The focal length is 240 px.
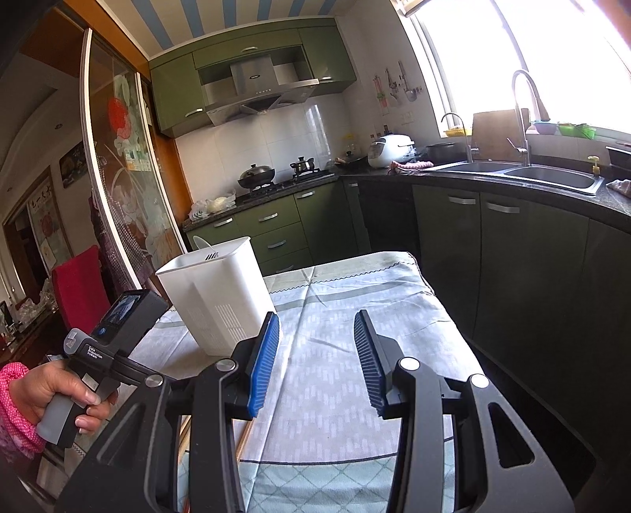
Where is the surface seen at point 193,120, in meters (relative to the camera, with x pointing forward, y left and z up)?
(1.594, 1.001, 1.158)

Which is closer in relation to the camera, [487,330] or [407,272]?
[407,272]

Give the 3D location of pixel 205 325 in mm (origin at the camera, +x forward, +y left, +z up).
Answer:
(313, 154, -92)

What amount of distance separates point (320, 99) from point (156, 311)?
251.2 centimetres

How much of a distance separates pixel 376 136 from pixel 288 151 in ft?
2.77

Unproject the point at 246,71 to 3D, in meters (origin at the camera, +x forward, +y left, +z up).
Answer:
(1.551, 0.575, 1.615)

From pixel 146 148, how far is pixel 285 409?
1.79 m

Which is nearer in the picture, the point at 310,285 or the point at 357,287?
the point at 357,287

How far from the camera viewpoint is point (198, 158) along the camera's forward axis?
1968 mm

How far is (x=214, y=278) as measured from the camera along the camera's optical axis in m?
0.27

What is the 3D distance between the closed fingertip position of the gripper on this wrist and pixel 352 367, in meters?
0.17

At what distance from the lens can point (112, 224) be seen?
2.471 ft

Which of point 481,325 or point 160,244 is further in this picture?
point 160,244

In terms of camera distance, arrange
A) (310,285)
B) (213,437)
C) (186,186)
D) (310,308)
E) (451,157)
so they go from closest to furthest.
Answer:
(213,437)
(310,308)
(310,285)
(451,157)
(186,186)

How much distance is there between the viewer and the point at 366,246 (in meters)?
1.86

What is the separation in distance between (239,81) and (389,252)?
6.542 ft

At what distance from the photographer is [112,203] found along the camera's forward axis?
0.79m

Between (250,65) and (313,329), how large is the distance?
86.81 inches

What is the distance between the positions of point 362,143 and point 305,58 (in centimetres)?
98.3

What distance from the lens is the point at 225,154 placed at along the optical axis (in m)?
2.03

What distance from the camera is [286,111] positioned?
2.04 metres

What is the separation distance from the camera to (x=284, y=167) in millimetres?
2193

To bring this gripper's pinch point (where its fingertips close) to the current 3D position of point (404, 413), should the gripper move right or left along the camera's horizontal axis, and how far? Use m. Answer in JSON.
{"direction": "right", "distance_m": 0.029}

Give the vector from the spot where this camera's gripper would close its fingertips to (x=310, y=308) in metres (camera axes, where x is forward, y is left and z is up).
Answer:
(0.271, 0.006, -0.044)

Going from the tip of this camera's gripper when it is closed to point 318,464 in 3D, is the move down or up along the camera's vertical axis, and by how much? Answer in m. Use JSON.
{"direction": "down", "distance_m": 0.146}

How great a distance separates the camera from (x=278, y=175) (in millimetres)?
2194

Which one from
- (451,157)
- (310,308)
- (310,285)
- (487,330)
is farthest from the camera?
(451,157)
